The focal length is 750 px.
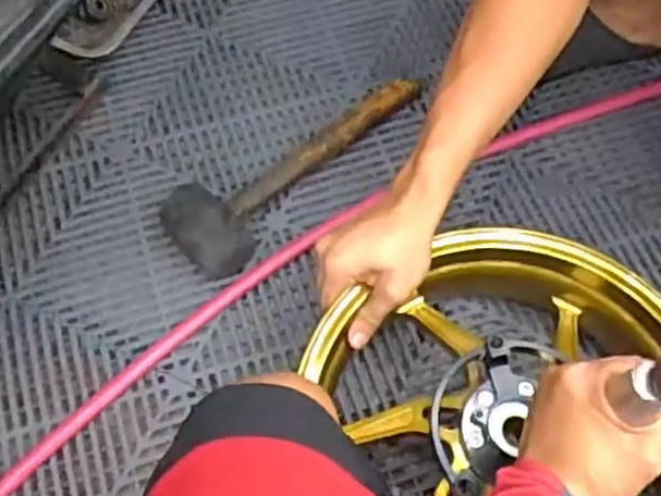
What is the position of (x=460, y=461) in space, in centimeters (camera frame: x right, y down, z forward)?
(10.3, 17.0, 59.9)

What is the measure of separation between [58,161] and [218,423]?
17.45 inches

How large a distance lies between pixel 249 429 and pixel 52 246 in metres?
0.39

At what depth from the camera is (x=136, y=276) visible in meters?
0.76

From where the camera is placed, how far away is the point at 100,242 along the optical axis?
78.3 centimetres

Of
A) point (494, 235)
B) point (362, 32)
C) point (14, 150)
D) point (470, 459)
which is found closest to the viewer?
point (470, 459)

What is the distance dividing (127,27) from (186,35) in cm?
7.0

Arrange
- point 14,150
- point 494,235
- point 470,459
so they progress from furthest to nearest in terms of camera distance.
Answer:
point 14,150, point 494,235, point 470,459

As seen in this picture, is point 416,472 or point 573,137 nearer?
point 416,472

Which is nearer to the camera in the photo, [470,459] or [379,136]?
[470,459]

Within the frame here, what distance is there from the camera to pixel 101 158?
815mm

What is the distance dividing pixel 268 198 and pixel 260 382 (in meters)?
0.34

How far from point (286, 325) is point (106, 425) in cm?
19.2

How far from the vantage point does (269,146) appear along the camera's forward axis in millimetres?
838

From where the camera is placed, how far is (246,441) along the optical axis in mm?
453

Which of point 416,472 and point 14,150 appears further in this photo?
point 14,150

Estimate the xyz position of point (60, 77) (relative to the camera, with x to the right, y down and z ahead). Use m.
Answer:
(-0.277, -0.175, 0.772)

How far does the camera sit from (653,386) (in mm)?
419

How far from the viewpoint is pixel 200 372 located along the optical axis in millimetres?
722

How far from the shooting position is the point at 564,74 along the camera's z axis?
0.87 m

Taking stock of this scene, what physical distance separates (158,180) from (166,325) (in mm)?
164

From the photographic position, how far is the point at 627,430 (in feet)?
1.44

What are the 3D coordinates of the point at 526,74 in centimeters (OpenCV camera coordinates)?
(16.1, -14.3, 61.8)
